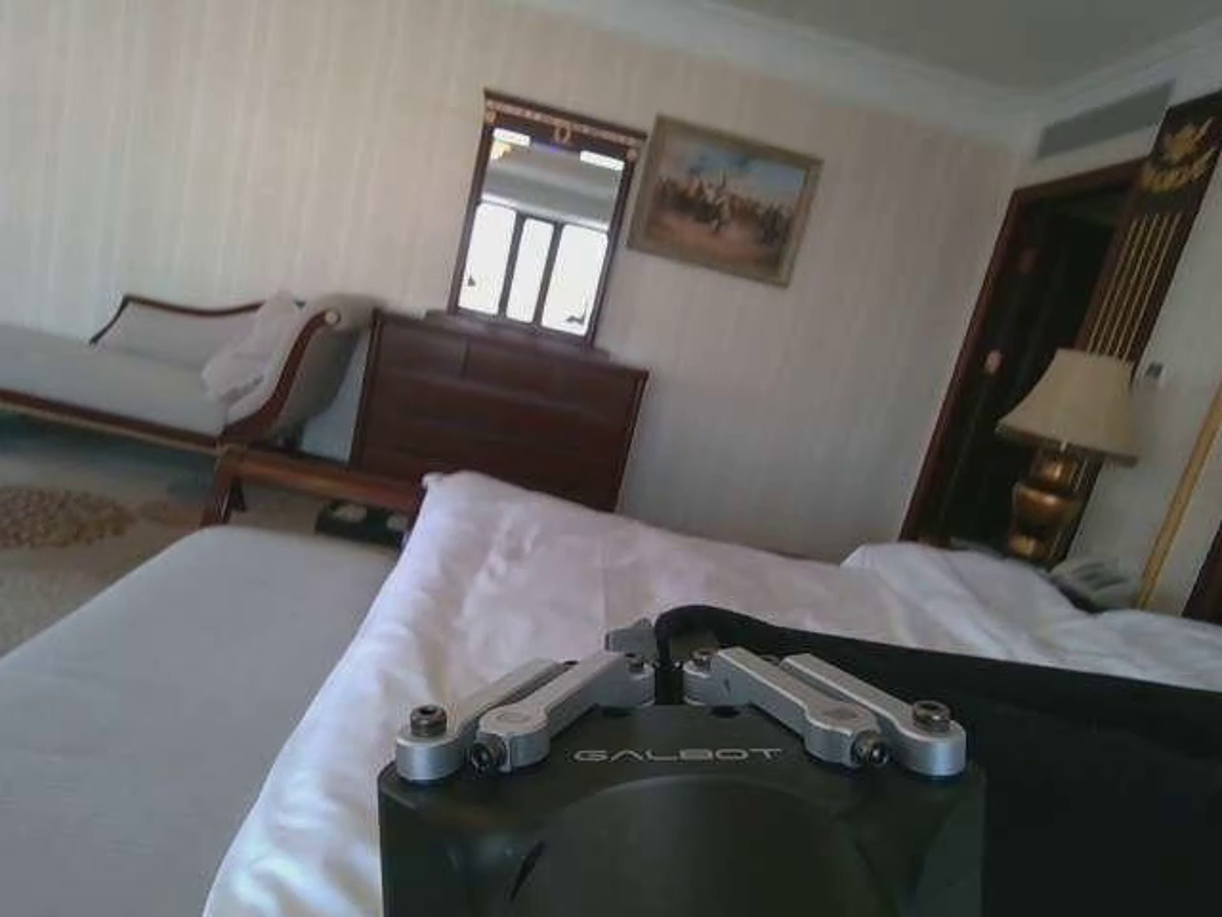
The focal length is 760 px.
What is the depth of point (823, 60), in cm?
342.7
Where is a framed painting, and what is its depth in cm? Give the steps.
Position in the image: (722, 199)
Edge pixels: (642, 181), (804, 222)
Apparent size = sqrt((804 - 642)^2 + (222 - 181)^2) = 167 px
Actual size: about 80.0 cm
Distance from the camera = focal length * actual size / apparent size = 760 * 80.0 / 167 = 364.1 cm
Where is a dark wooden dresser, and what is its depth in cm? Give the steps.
Position in the image: (510, 405)
Edge pixels: (363, 386), (632, 431)
Apparent size = sqrt((632 - 363)^2 + (431 - 386)^2) = 273 px
Actual size: about 114.4 cm
Distance from the camera = focal length * actual size / apparent size = 760 * 114.4 / 273 = 318.5 cm
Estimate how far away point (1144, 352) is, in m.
2.591
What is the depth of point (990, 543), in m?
3.652
